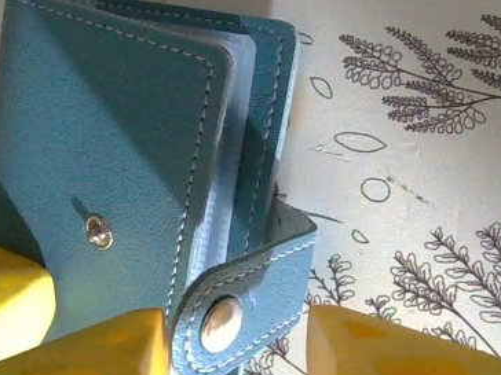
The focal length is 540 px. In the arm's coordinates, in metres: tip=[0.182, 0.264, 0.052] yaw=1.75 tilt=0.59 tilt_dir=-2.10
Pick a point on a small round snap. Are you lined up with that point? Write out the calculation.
Small round snap: pixel (222, 322)
Spot straight below the gripper: (245, 327)
Offset right in the image ~ -0.003 m
Offset up in the image ~ 0.002 m
Image right, in the arm's axes = (cos(yaw), sin(yaw)) = (cos(1.75), sin(1.75)) = (-0.178, 0.984)
Image up, in the arm's axes = (-sin(yaw), cos(yaw)) = (-0.984, -0.178)
Move = offset right * image right + offset up * image up = -0.003 * (-0.178, 0.984) + 0.002 * (-0.984, -0.178) = (-0.001, -0.003) m
Target = tip + move = (0.182, 0.264) + (-0.001, -0.003) = (0.181, 0.261) m
Length of the move = sqrt((-0.001)**2 + (-0.003)**2) = 0.003 m
Lined up (within 0.02 m)? 0.003 < 0.02, so yes
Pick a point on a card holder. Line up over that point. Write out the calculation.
Card holder: pixel (139, 120)
Spot straight below the gripper: (245, 327)
Offset right in the image ~ -0.030 m
Offset up in the image ~ 0.036 m
Image right, in the arm's axes = (cos(yaw), sin(yaw)) = (cos(1.75), sin(1.75)) = (-0.178, 0.984)
Image up, in the arm's axes = (-sin(yaw), cos(yaw)) = (-0.984, -0.178)
Move = offset right * image right + offset up * image up = -0.030 * (-0.178, 0.984) + 0.036 * (-0.984, -0.178) = (-0.030, -0.036) m
Target = tip + move = (0.182, 0.264) + (-0.030, -0.036) = (0.152, 0.228) m
Length of the move = sqrt((-0.030)**2 + (-0.036)**2) = 0.047 m
Already lined up (within 0.02 m)? 0.047 >= 0.02, so no
